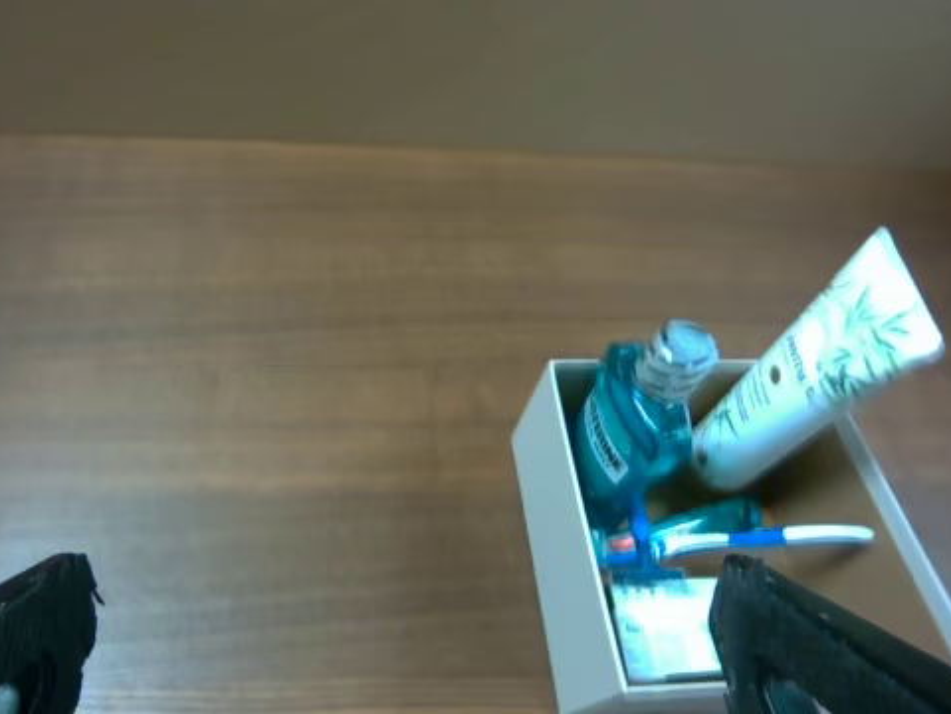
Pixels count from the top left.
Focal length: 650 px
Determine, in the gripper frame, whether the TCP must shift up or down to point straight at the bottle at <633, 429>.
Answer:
down
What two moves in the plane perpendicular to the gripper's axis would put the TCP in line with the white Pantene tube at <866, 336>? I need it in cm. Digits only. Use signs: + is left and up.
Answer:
[-22.7, -5.6]
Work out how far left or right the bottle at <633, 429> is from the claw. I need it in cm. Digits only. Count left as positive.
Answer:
-12.1
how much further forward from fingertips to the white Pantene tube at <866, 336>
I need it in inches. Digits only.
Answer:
8.5
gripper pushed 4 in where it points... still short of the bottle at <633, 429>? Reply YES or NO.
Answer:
YES
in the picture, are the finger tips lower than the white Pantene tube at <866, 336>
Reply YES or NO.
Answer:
YES
